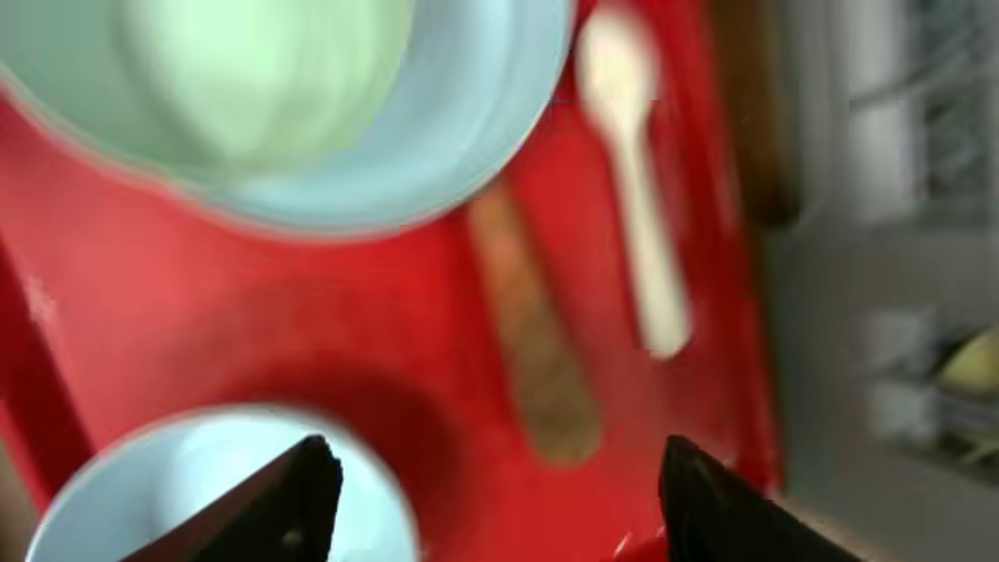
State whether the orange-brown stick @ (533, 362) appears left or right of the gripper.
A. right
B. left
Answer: A
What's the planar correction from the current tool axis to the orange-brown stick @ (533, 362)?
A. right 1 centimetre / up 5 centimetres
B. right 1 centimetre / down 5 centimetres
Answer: B
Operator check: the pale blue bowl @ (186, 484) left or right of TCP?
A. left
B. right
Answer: A
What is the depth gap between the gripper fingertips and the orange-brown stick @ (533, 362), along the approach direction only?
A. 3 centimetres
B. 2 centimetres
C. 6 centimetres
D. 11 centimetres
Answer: D
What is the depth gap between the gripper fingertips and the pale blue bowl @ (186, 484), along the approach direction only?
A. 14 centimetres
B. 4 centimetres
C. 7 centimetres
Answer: C
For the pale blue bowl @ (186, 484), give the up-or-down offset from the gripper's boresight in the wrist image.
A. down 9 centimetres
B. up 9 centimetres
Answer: A
